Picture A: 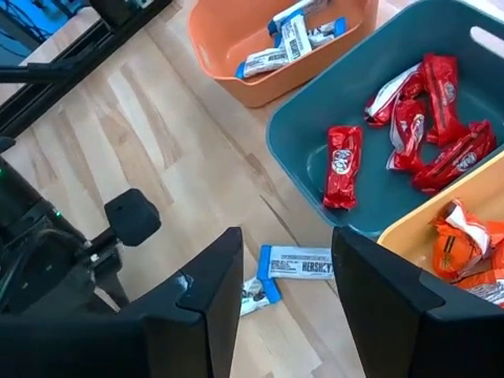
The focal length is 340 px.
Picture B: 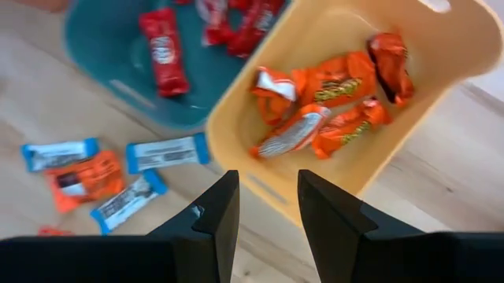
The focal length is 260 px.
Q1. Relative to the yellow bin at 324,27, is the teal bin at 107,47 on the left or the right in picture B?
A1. left

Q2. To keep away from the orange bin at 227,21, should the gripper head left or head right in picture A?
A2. right

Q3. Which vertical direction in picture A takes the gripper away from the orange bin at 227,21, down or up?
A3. down

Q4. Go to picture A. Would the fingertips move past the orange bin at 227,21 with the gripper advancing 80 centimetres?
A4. yes

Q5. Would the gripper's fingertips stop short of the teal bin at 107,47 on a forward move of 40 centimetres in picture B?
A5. no

